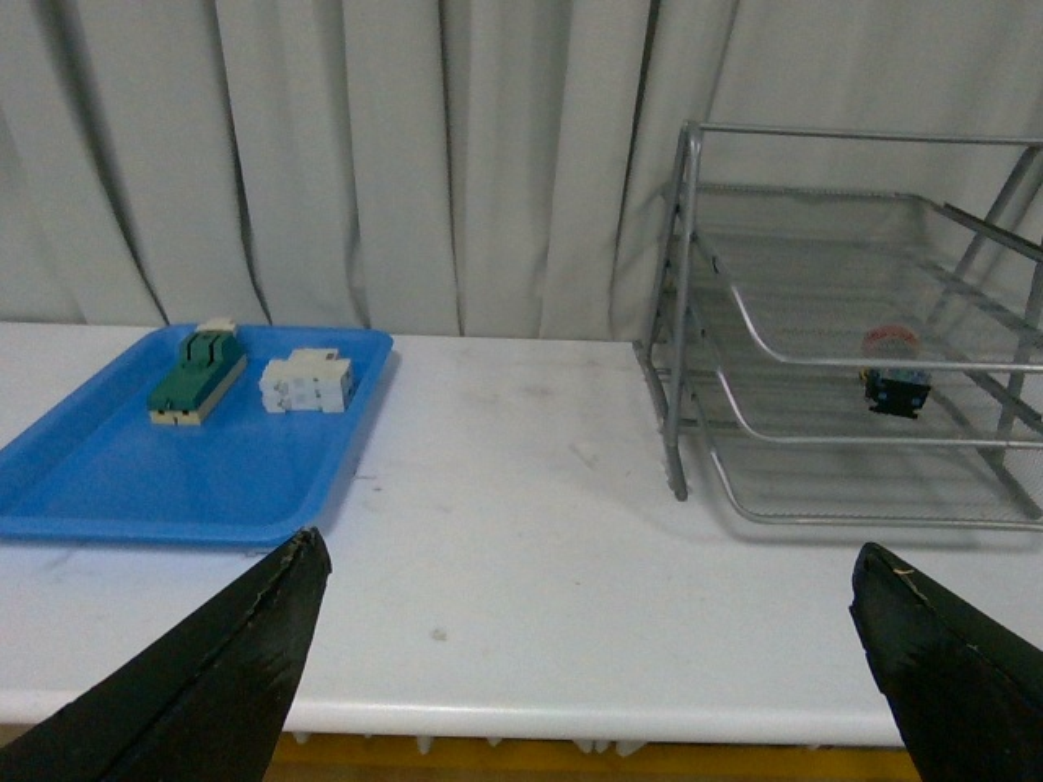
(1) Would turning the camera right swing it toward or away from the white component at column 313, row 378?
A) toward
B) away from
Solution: B
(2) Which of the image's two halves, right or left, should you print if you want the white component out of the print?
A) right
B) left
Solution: A
